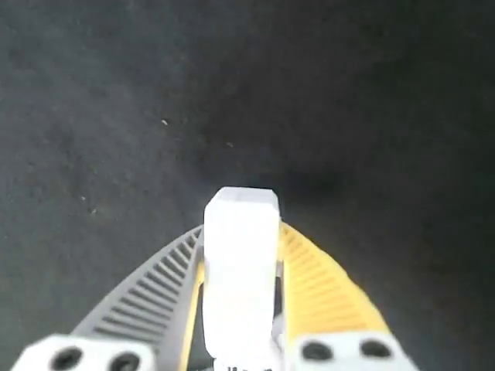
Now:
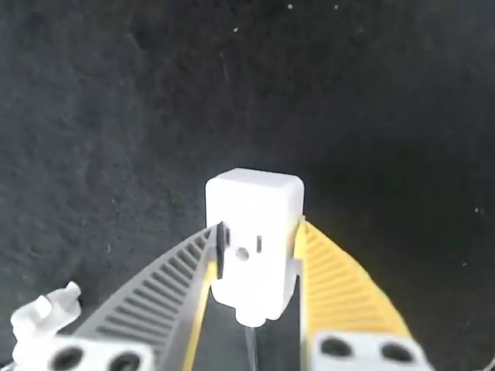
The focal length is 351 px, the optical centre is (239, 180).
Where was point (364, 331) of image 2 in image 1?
on the gripper
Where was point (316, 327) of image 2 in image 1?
on the gripper
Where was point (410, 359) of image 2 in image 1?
on the gripper
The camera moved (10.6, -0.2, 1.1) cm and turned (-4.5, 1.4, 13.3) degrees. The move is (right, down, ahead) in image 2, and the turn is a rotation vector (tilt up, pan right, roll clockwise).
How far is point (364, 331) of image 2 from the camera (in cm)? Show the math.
Match in image 1: it moves with the camera, so can't triangulate
Depth ≈ 8.1 cm
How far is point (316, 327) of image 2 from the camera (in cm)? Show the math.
Match in image 1: it moves with the camera, so can't triangulate
Depth ≈ 8.2 cm
